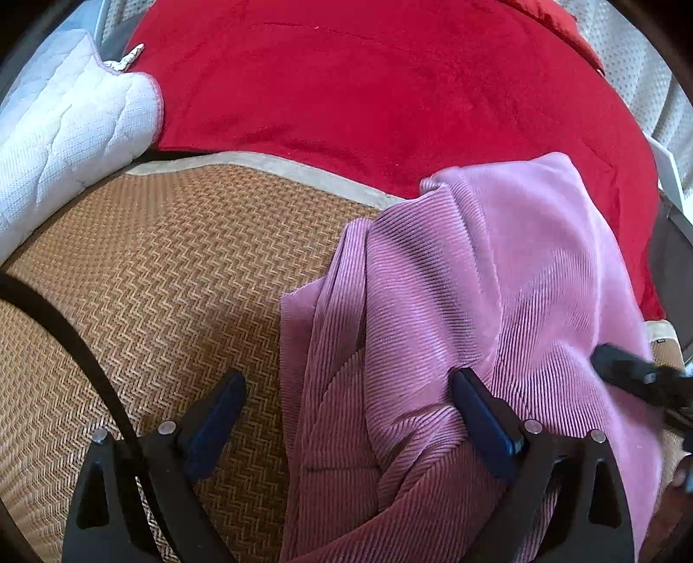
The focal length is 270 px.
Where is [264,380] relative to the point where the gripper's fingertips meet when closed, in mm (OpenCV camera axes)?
(-44, 12, 3)

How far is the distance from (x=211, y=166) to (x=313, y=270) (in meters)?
0.19

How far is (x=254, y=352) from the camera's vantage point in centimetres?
14.2

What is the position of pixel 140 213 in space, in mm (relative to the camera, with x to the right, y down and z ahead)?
(-189, -73, 183)

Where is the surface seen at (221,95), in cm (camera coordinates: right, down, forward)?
(-17.4, -27.6, 26.6)

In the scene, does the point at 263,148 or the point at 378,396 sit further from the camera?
the point at 263,148

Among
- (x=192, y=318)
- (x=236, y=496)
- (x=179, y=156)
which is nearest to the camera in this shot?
(x=236, y=496)

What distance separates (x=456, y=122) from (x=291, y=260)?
28.2cm

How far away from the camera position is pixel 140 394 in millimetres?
103

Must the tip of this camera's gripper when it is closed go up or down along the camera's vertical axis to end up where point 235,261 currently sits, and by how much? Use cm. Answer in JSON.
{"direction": "up", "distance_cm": 5.7}

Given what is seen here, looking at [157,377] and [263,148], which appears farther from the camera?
[263,148]

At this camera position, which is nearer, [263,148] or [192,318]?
[192,318]

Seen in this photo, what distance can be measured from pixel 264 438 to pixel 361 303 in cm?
8.3

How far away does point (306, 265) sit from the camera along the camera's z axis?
7.66 inches

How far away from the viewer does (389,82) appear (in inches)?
10.22

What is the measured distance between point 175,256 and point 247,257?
0.184 feet

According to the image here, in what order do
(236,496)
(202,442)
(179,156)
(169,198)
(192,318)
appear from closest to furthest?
(202,442) < (236,496) < (192,318) < (169,198) < (179,156)

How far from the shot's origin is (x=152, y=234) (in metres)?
0.17

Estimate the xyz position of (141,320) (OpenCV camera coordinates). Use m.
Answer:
(-0.125, 0.017, 0.128)

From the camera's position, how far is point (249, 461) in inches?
4.10

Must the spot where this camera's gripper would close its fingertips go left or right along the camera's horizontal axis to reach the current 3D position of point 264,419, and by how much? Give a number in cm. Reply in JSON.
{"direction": "left", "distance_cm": 4.1}

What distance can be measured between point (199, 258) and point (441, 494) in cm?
19.6

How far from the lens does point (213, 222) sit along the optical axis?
196 mm

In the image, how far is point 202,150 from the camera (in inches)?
11.19

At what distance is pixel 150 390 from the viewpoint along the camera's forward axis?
0.349ft

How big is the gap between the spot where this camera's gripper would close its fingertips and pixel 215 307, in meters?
0.09

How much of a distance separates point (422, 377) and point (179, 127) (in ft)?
1.40
